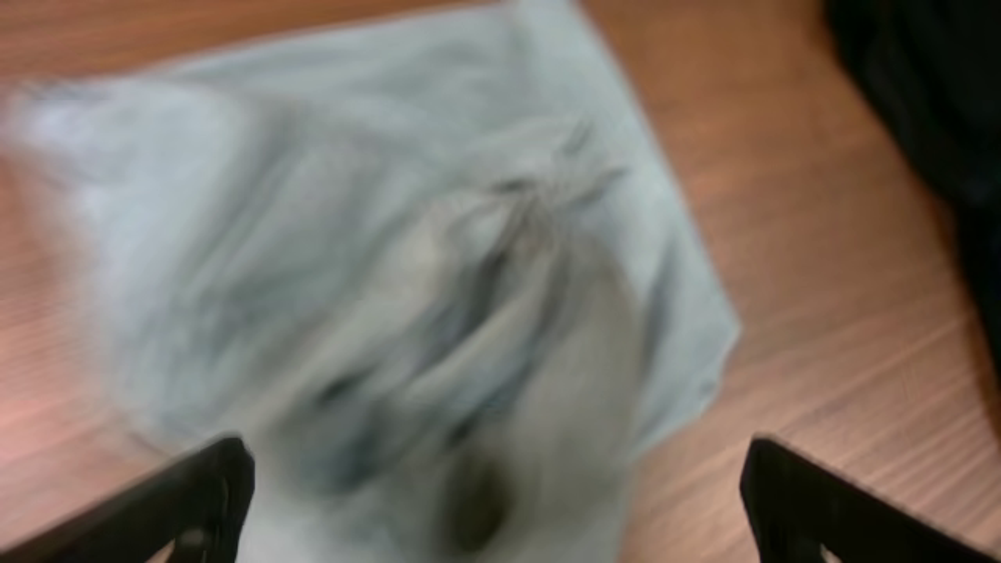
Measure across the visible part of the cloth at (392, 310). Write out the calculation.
Physical span ≈ 24.7 cm
Edge pixels: (109, 369), (700, 246)
Span in pixels = √((700 - 109)² + (369 - 246)²) = 604 px
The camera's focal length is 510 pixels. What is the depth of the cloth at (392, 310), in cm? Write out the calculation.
Depth = focal length · physical span / span in pixels = 510 · 24.7 / 604 = 20.9 cm
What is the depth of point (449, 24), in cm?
22.3
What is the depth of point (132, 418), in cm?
16.9
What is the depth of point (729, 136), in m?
0.263
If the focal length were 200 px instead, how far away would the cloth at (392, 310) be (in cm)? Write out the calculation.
Depth = focal length · physical span / span in pixels = 200 · 24.7 / 604 = 8.2 cm
